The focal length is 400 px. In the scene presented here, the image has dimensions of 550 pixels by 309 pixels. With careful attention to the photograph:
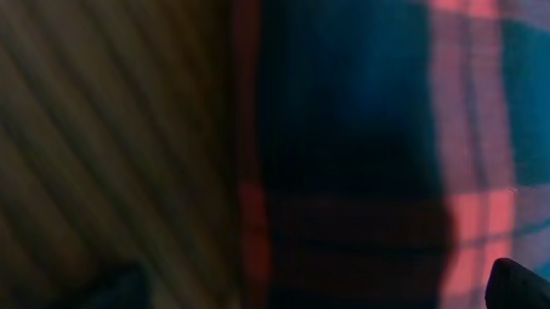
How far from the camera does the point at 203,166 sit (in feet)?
0.38

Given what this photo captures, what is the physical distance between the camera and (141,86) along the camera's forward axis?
0.334ft

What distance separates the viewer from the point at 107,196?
0.323ft

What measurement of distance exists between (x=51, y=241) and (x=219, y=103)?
0.179 feet

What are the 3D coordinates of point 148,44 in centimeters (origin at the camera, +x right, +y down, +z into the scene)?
(-3.2, -2.8, 10.2)

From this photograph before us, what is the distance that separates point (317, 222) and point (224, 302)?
0.152 ft

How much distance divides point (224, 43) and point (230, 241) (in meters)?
0.06

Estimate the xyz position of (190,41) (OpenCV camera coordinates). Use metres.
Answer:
(-0.023, -0.031, 0.110)

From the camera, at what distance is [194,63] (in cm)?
11.2

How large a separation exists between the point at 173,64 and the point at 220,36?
0.059 feet

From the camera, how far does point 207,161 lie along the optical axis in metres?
0.12

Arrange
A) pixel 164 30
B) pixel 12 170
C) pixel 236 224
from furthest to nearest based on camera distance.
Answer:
pixel 236 224 → pixel 164 30 → pixel 12 170

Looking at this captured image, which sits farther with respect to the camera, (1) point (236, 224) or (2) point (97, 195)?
(1) point (236, 224)

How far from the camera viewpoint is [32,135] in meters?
0.09

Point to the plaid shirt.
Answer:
(404,130)

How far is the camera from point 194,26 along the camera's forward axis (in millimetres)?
110

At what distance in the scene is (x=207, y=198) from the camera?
11.9 centimetres

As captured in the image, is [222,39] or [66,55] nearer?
[66,55]
